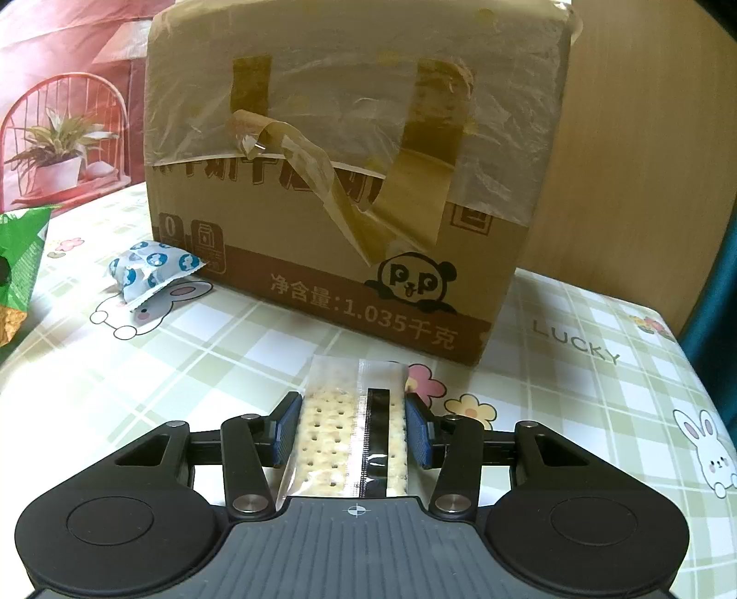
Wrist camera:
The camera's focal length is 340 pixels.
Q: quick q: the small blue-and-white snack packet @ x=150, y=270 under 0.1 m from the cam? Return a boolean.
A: false
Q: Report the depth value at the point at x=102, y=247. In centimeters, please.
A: Close to 29 cm.
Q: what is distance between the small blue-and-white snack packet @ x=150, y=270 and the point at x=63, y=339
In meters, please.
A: Approximately 0.09 m.
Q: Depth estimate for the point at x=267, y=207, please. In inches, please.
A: Roughly 8 in from the viewpoint.
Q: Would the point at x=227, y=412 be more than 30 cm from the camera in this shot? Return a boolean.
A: false
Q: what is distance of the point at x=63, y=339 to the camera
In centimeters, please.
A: It's 18 cm away.
